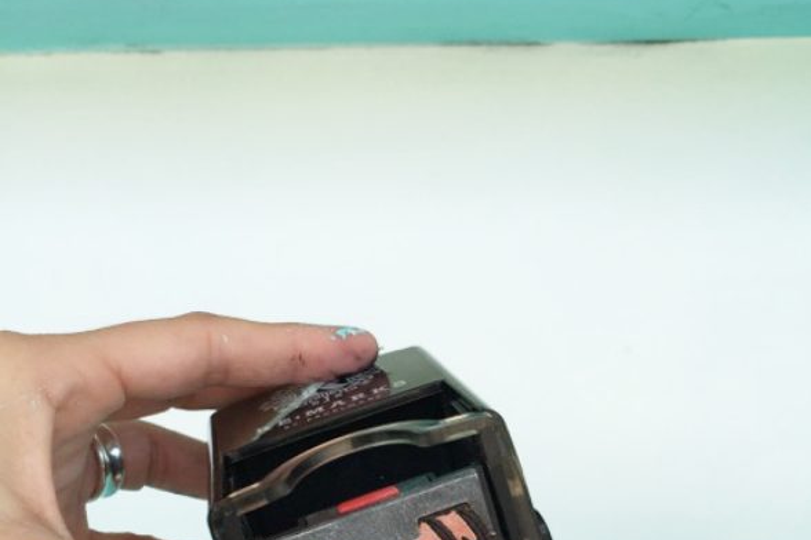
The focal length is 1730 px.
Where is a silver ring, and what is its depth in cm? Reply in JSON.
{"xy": [108, 462], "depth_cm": 38.5}
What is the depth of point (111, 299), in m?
0.448
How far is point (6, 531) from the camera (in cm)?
29.7
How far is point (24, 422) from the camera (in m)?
0.320
